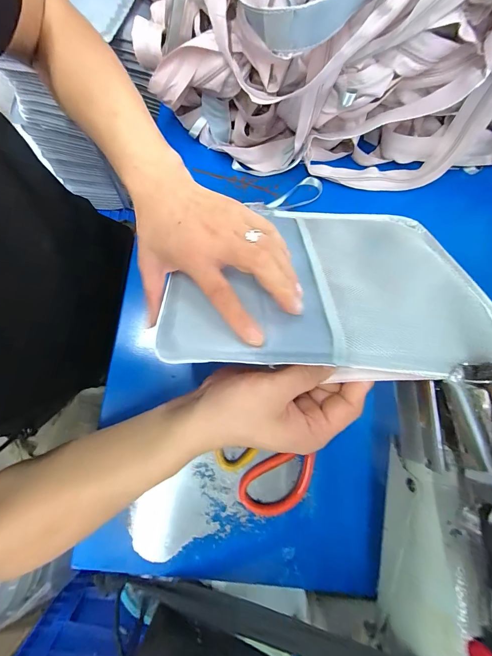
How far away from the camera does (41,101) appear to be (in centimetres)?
44.0

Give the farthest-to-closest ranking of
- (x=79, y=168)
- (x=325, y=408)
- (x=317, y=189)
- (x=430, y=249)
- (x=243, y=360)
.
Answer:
(x=79, y=168) > (x=317, y=189) > (x=430, y=249) > (x=325, y=408) > (x=243, y=360)

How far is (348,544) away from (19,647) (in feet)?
2.684

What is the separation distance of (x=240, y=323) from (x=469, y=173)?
0.496 meters

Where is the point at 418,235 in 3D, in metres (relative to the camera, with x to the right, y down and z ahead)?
(0.197, -0.114, 0.347)

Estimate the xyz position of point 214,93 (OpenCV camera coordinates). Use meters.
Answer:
(-0.045, -0.319, 0.346)

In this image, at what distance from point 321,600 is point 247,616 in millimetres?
93

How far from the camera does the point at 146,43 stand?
312mm

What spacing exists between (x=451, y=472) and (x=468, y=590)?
0.069 meters

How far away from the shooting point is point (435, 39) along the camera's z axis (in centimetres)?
28.7

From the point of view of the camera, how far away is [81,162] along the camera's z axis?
2.042 feet

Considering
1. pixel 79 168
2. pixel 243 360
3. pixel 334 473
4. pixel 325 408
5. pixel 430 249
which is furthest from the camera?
pixel 79 168

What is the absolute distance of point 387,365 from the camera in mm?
233

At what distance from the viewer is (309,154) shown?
1.278 ft

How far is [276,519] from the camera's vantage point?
34.8 centimetres

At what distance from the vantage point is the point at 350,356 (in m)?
0.235

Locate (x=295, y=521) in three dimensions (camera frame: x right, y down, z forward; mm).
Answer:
(48, 199, 353)

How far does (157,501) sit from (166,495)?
0.44 inches

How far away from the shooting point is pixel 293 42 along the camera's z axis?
23.8 cm

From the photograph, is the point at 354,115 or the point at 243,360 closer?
the point at 243,360

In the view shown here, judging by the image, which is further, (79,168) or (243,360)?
(79,168)

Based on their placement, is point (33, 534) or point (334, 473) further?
point (334, 473)

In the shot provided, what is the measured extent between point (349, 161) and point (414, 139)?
0.086 m
